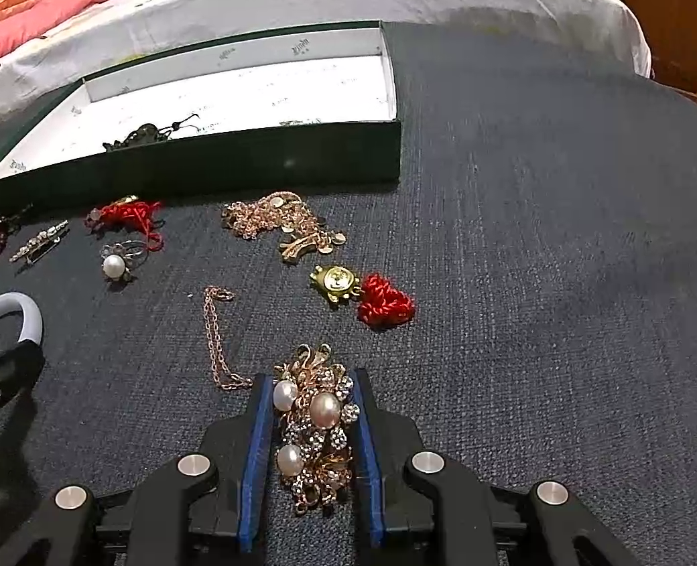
Measured from the camera, the farther of the surface at 136,323 and the surface at 318,130 is the surface at 318,130.
From the surface at 235,299 to the surface at 553,120 it is 24.6 cm.
Taking the surface at 445,230 as the reference, the surface at 152,73 is farther away by 16.7 cm.
A straight line from the surface at 152,73 to the surface at 318,130 would be 28.6 cm long.
Comparing the surface at 553,120 and the surface at 102,230, the smaller distance from the camera belongs to the surface at 102,230.
